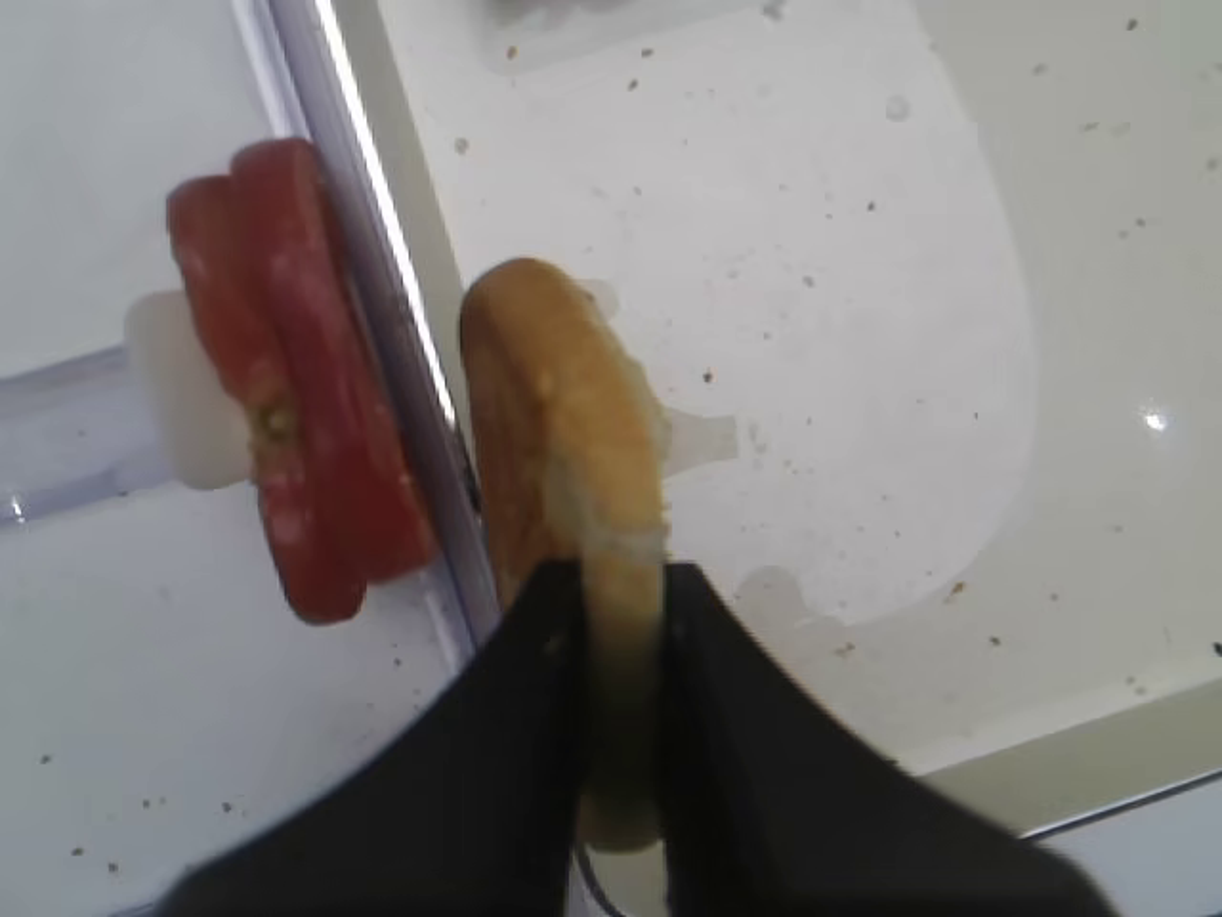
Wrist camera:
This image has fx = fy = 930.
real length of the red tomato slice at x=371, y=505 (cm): 8.6
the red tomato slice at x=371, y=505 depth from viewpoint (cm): 17.2
